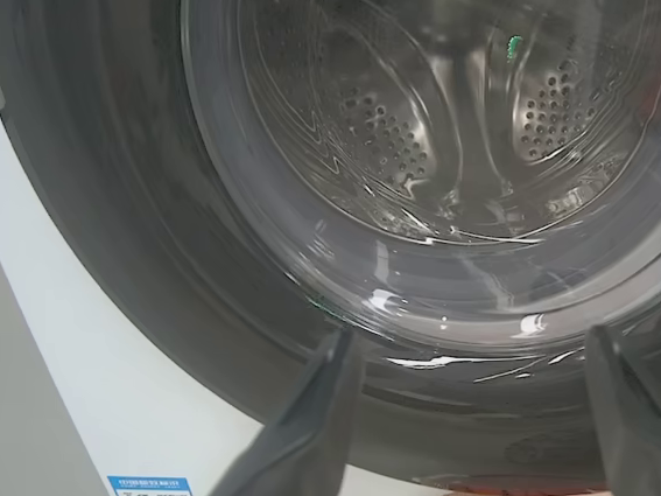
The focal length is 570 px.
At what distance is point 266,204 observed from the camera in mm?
385

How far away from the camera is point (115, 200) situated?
0.36m

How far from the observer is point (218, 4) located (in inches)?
13.15

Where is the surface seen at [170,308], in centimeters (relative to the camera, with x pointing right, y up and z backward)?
(-9.5, -3.8, -38.6)

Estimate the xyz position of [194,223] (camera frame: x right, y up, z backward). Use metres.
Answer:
(-0.078, 0.014, -0.367)

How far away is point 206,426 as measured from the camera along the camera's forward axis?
1.620 ft

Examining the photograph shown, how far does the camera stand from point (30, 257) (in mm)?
423

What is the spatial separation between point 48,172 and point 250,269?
118mm

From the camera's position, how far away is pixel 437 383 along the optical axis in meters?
0.37

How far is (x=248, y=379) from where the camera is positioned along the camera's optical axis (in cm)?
39.6

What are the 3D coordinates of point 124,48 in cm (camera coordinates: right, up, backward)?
(-10.3, 10.2, -32.4)

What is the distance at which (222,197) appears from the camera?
0.37 meters

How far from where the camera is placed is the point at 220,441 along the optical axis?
1.642ft

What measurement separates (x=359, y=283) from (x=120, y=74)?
0.595 feet
